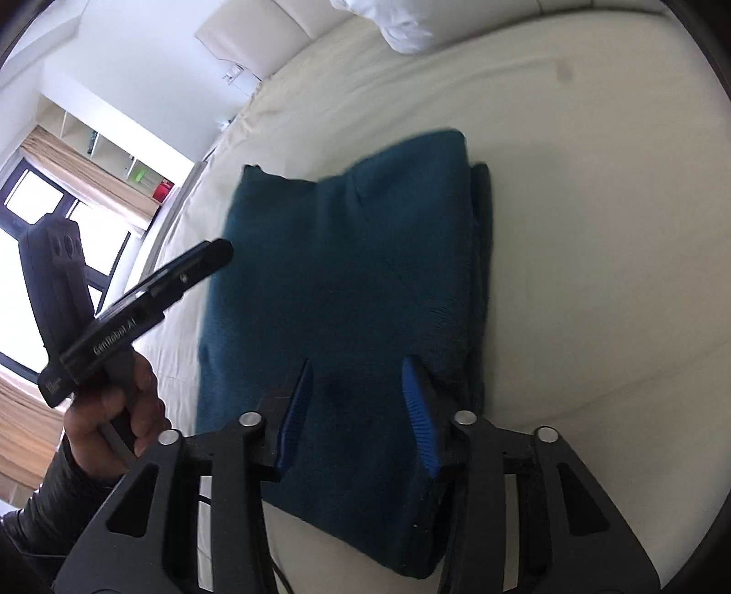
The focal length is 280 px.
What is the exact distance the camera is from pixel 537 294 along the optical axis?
0.359 ft

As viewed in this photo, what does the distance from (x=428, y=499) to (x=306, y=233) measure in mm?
181

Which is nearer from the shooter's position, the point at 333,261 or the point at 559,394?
the point at 559,394

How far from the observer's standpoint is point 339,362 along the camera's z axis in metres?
0.147

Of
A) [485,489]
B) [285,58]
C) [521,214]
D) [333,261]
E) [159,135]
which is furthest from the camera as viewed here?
[159,135]

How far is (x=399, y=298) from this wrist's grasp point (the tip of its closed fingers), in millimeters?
41

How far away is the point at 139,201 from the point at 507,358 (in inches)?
106.04

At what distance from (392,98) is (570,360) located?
11.69 inches

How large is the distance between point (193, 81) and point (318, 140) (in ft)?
6.352

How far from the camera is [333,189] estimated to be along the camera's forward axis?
213mm

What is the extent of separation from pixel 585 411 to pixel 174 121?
2292 millimetres

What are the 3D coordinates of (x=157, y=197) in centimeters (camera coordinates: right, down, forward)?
(-171.9, -82.6, 190.5)

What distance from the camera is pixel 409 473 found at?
10.2cm

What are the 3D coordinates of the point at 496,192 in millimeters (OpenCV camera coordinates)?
(82, -58, 141)

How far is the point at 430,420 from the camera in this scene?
0.242 feet

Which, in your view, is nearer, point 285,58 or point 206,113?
point 285,58

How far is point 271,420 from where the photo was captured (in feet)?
0.244

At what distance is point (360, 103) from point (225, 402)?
35.0 cm

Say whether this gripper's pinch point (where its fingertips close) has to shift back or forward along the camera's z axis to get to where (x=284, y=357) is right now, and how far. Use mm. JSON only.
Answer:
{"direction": "forward", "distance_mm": 33}

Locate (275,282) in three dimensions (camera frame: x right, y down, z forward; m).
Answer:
(-0.054, -0.007, 0.186)

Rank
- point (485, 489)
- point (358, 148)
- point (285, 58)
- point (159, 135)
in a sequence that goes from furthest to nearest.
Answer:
point (159, 135)
point (285, 58)
point (358, 148)
point (485, 489)

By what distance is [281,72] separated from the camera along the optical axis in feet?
3.529

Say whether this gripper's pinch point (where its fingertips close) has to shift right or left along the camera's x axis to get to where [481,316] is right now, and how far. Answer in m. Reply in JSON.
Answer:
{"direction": "right", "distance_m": 0.057}

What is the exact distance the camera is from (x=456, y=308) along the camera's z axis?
117 mm

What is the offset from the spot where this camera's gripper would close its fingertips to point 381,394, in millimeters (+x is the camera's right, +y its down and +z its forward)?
(11, 12, -1)

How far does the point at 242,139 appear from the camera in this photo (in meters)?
0.632

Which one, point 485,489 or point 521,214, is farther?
point 521,214
